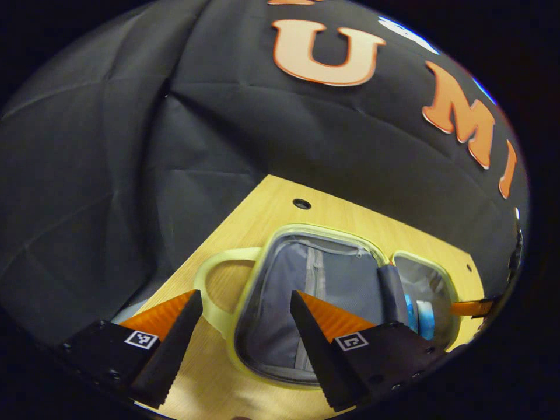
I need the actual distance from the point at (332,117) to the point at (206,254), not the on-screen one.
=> approximately 20.9 inches
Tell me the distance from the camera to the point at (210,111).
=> approximately 21.7 inches
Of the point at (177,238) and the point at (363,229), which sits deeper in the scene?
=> the point at (177,238)
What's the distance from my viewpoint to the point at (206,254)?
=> approximately 11.5 inches
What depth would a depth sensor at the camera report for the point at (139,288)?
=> approximately 26.8 inches
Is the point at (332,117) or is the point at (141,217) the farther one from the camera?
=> the point at (141,217)
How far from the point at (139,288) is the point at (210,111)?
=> approximately 39.6 inches
